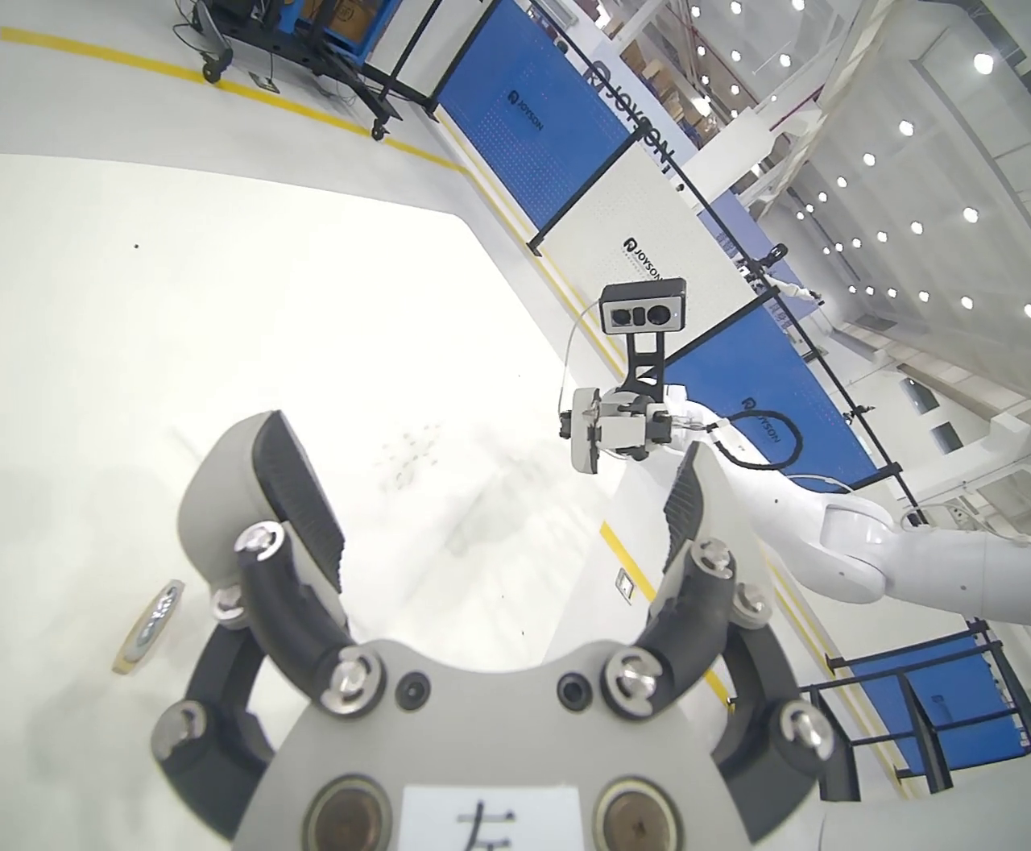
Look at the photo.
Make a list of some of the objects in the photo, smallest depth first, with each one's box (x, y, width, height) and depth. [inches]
blue metal cart: [191, 0, 210, 140], 68.3 in
cardboard box: [301, 0, 78, 44], 82.1 in
white partition panel: [367, 0, 122, 95], 97.4 in
blue partition panel: [665, 299, 211, 185], 99.4 in
white partition panel: [542, 147, 213, 205], 104.1 in
blue partition panel: [440, 0, 189, 227], 105.7 in
cardboard box: [652, 64, 25, 32], 173.1 in

